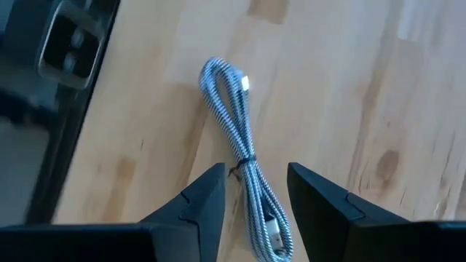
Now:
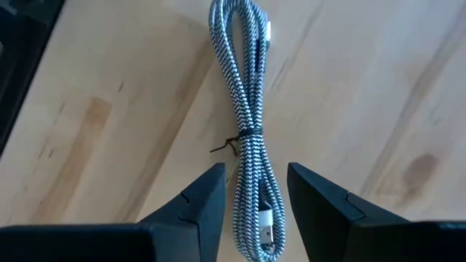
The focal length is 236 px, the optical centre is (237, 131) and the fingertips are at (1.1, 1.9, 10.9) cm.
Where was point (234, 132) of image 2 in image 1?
[234, 163]
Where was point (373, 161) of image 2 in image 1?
[349, 164]
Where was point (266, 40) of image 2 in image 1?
[244, 90]
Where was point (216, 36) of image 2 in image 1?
[206, 95]
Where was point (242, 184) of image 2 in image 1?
[248, 202]
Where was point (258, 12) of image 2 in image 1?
[235, 72]
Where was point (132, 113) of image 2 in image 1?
[152, 163]
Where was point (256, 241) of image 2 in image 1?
[268, 246]
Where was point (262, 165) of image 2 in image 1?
[261, 184]
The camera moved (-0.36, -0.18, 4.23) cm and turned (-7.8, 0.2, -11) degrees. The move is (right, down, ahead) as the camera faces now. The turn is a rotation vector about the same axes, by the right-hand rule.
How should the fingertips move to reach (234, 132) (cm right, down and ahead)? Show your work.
In image 1: (234, 163)
Lens distortion: small
Without the rotation = (234, 163) rotated by (7.8, -0.2, 11) degrees = (230, 130)
Parallax in x = 230 - 234 = -4 px, too small to triangulate
Depth ≈ 15.2 cm
Right of the camera = (x - centre x) × depth / focal length = (234 - 237) × 15.2 / 236 = -0.2 cm
Down from the camera = (y - centre y) × depth / focal length = (132 - 131) × 15.2 / 236 = 0.1 cm
Offset = (right, down, depth) - fingertips = (-0.2, 0.1, 15.2) - (1.1, 1.9, 10.9) = (-1.3, -1.8, 4.3) cm
Between the fingers? no
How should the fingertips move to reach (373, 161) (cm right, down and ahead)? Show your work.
In image 1: (349, 164)
Lens distortion: small
Without the rotation = (349, 164) rotated by (7.8, -0.2, 11) degrees = (341, 152)
Parallax in x = 341 - 373 = -32 px
Pixels from centre = 341 - 237 = 104 px
Depth = (focal length × move right - pixels from centre × move ahead) / parallax = (236 × (-0.36) - 104 × 4.23) / (-32) = (-84.96 - 439.92) / (-32) = -524.88 / (-32) = 16.4 cm
Right of the camera = (x - centre x) × depth / focal length = (373 - 237) × 16.4 / 236 = 9.5 cm
Down from the camera = (y - centre y) × depth / focal length = (161 - 131) × 16.4 / 236 = 2.1 cm
Offset = (right, down, depth) - fingertips = (9.5, 2.1, 16.4) - (1.1, 1.9, 10.9) = (8.4, 0.2, 5.5) cm
Between the fingers? no
